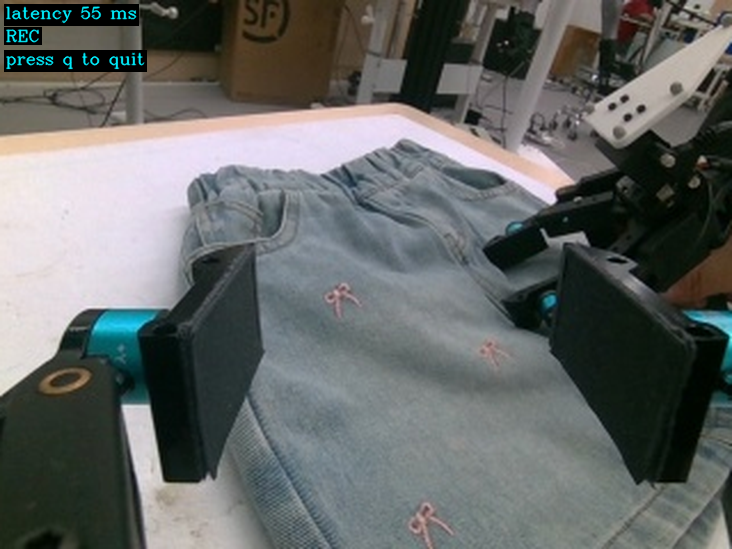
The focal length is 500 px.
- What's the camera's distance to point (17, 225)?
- about 0.283 m
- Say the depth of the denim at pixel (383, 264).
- about 0.300 m
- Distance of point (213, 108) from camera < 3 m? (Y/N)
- Y
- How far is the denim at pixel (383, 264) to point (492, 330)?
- about 0.075 m
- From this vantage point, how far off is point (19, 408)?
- about 0.063 m
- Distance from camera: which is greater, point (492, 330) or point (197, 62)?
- point (197, 62)
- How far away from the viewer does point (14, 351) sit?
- about 0.211 m
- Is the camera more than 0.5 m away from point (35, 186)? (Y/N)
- N
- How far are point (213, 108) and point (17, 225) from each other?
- about 2.283 m
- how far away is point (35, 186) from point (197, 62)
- about 2.570 m
